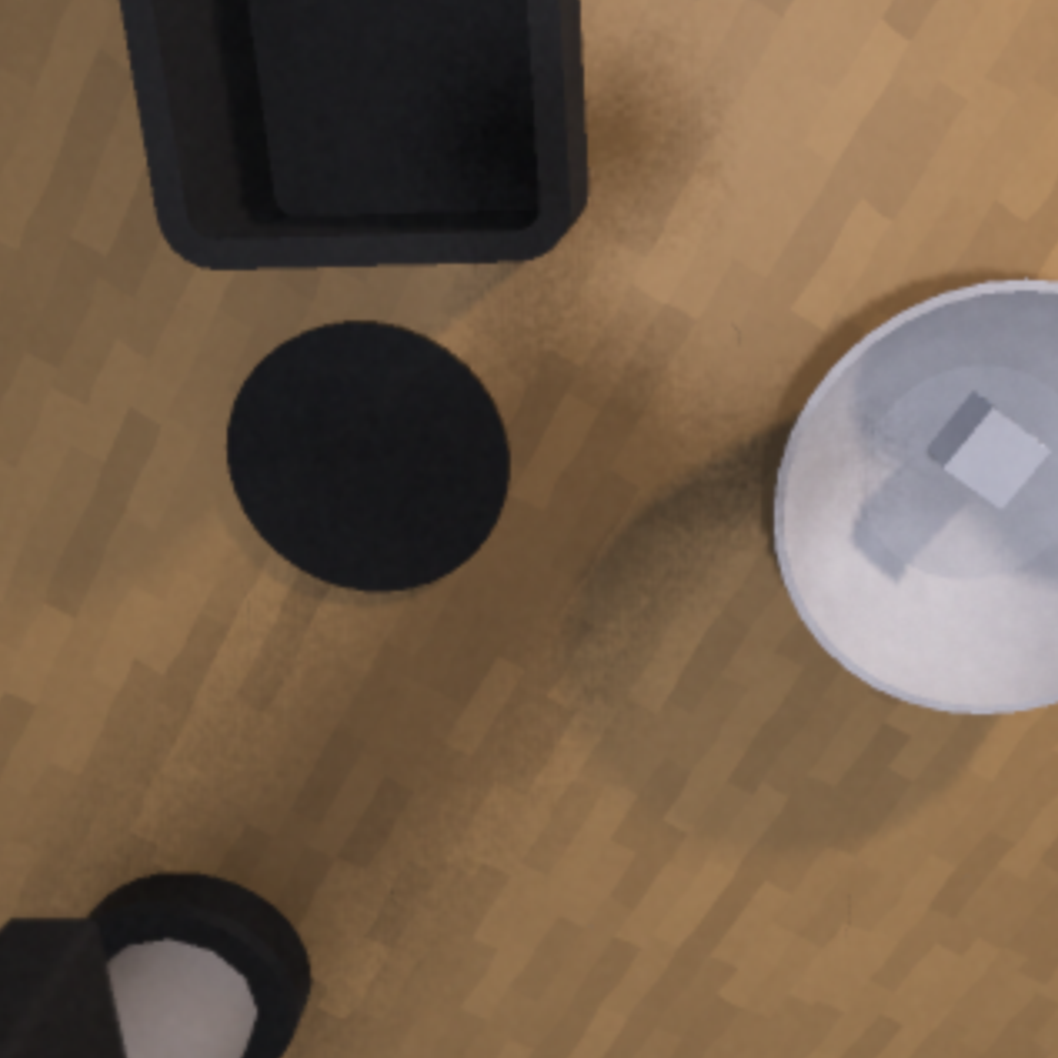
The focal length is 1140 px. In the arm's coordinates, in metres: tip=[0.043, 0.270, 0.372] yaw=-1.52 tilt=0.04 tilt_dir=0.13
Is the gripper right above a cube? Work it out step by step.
Cube: at (986, 448)
Where the gripper would land: (665, 345)
Gap right in the picture: about 0.098 m
Gap up in the picture: about -0.026 m
Picture right, in the arm's axes = (cos(yaw), sin(yaw)) = (cos(-1.52), sin(-1.52)) = (0.051, -0.999)
Picture up, in the arm's axes = (-sin(yaw), cos(yaw)) = (0.999, 0.051)
Move = gap right * picture right + gap up * picture up = 0.098 * (0.051, -0.999) + (-0.026) * (0.999, 0.051) = (-0.021, -0.099) m
New position = tip + move = (0.043, 0.270) + (-0.021, -0.099) = (0.022, 0.171) m
Distance to move = sqrt((-0.021)^2 + (-0.099)^2) = 0.101 m
Lined up (within 0.02 m)? 0.101 >= 0.02, so no
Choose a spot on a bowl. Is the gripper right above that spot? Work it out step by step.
Bowl: at (1036, 562)
Where the gripper would land: (665, 345)
Gap right in the picture: about 0.125 m
Gap up in the picture: about -0.071 m
Picture right, in the arm's axes = (cos(yaw), sin(yaw)) = (cos(-1.52), sin(-1.52)) = (0.051, -0.999)
Picture up, in the arm's axes = (-sin(yaw), cos(yaw)) = (0.999, 0.051)
Move = gap right * picture right + gap up * picture up = 0.125 * (0.051, -0.999) + (-0.071) * (0.999, 0.051) = (-0.065, -0.128) m
New position = tip + move = (0.043, 0.270) + (-0.065, -0.128) = (-0.022, 0.142) m
Distance to move = sqrt((-0.065)^2 + (-0.128)^2) = 0.144 m
Lined up (within 0.02 m)? 0.144 >= 0.02, so no
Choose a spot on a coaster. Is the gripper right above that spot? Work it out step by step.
Coaster: at (368, 455)
Where the gripper would land: (665, 345)
Gap right in the picture: about -0.096 m
Gap up in the picture: about -0.036 m
Picture right, in the arm's axes = (cos(yaw), sin(yaw)) = (cos(-1.52), sin(-1.52)) = (0.051, -0.999)
Picture up, in the arm's axes = (-sin(yaw), cos(yaw)) = (0.999, 0.051)
Move = gap right * picture right + gap up * picture up = -0.096 * (0.051, -0.999) + (-0.036) * (0.999, 0.051) = (-0.041, 0.094) m
New position = tip + move = (0.043, 0.270) + (-0.041, 0.094) = (0.002, 0.364) m
Distance to move = sqrt((-0.041)^2 + 0.094^2) = 0.103 m
Lined up (within 0.02 m)? 0.103 >= 0.02, so no
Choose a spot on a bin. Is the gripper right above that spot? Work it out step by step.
Bin: at (355, 58)
Where the gripper would land: (665, 345)
Gap right in the picture: about -0.091 m
Gap up in the picture: about 0.085 m
Picture right, in the arm's axes = (cos(yaw), sin(yaw)) = (cos(-1.52), sin(-1.52)) = (0.051, -0.999)
Picture up, in the arm's axes = (-sin(yaw), cos(yaw)) = (0.999, 0.051)
Move = gap right * picture right + gap up * picture up = -0.091 * (0.051, -0.999) + 0.085 * (0.999, 0.051) = (0.080, 0.095) m
New position = tip + move = (0.043, 0.270) + (0.080, 0.095) = (0.123, 0.365) m
Distance to move = sqrt(0.080^2 + 0.095^2) = 0.124 m
Lined up (within 0.02 m)? 0.124 >= 0.02, so no
